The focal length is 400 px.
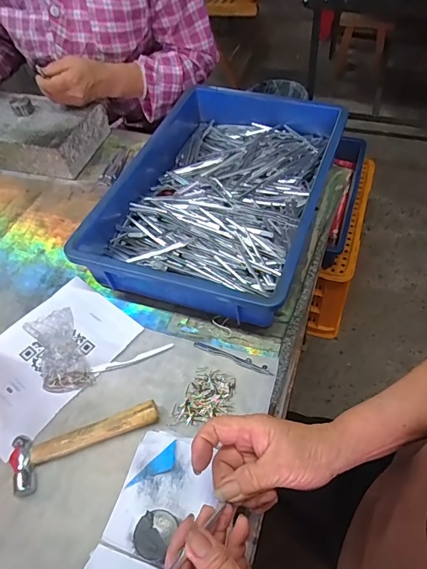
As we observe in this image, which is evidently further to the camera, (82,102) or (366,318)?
(366,318)

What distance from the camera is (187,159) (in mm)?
713

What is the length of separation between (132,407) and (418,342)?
85.2 centimetres

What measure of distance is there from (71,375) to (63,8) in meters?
0.63

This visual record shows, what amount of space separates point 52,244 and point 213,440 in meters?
0.44

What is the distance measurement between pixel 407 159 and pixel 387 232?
1.420 ft

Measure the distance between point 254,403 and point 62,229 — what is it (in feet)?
1.34

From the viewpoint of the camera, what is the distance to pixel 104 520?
398 mm

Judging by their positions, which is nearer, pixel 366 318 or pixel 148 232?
pixel 148 232

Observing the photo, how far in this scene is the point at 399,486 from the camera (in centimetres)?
30.2

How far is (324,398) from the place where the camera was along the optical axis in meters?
0.98

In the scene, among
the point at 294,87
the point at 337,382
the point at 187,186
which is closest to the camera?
the point at 187,186

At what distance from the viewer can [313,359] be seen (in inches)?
41.42

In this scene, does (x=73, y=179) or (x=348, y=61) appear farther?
(x=348, y=61)

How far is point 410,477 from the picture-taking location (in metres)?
0.29

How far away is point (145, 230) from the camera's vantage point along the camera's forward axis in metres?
0.60

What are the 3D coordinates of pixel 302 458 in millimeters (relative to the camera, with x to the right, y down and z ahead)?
(67, 131, 285)

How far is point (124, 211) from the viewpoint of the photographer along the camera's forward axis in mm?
616

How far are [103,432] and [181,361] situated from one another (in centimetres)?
11.9

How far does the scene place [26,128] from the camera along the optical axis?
737 mm

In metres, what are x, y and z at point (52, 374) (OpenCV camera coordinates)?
(-0.188, 0.109, 0.491)

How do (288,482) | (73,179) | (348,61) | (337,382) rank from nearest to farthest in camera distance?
(288,482) < (73,179) < (337,382) < (348,61)

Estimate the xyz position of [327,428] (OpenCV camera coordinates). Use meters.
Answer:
(0.094, 0.117, 0.308)
